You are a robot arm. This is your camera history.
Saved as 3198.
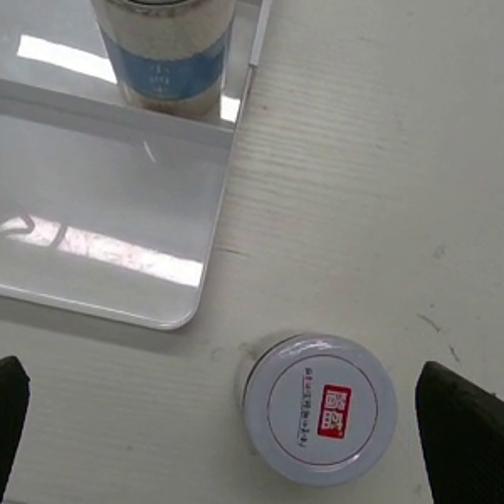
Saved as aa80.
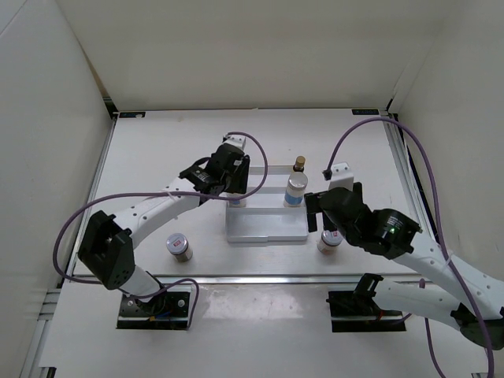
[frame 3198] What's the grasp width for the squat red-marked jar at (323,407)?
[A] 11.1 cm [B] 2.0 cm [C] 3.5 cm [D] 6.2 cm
D

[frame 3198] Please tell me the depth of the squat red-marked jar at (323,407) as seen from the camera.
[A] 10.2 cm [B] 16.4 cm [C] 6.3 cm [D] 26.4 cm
D

